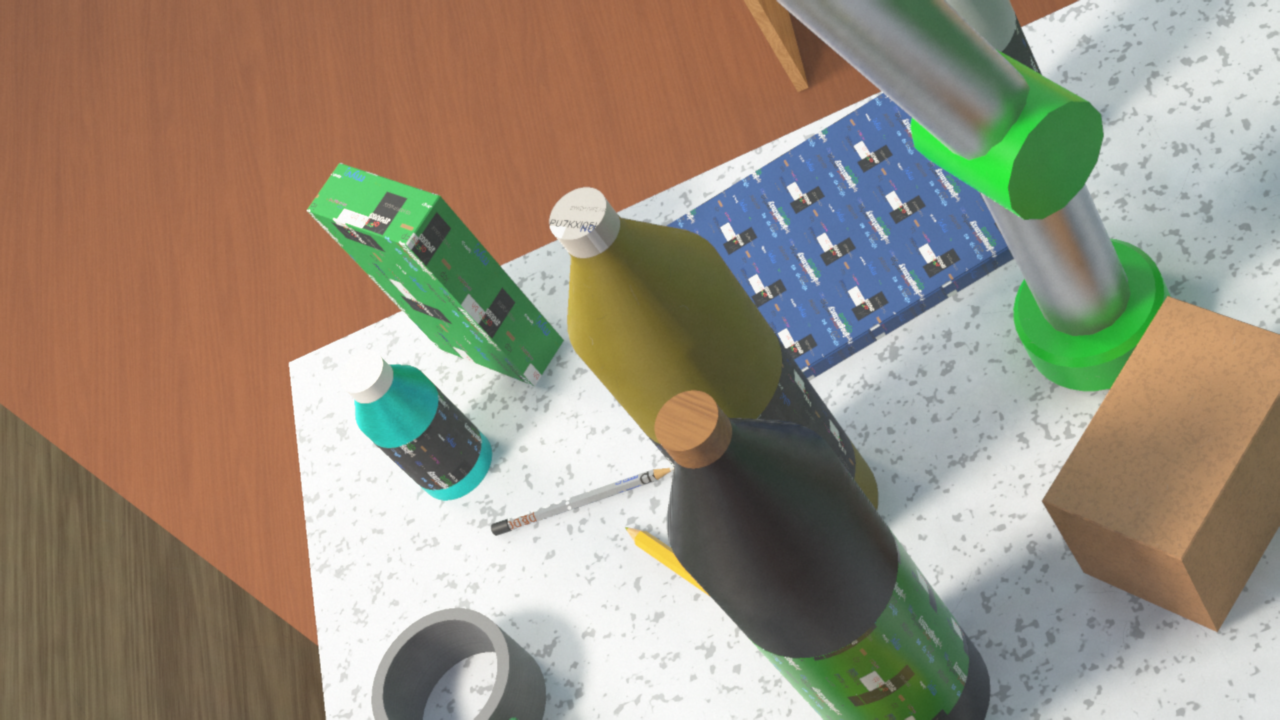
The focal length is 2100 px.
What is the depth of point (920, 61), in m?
0.96
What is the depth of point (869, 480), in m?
1.21
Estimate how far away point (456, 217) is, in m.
1.27
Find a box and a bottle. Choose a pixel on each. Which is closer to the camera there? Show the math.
Box: pixel (1179, 466), depth ≈ 105.2 cm
Bottle: pixel (812, 570), depth ≈ 94.8 cm
Compare the depths: 94.8 < 105.2
Closer: bottle
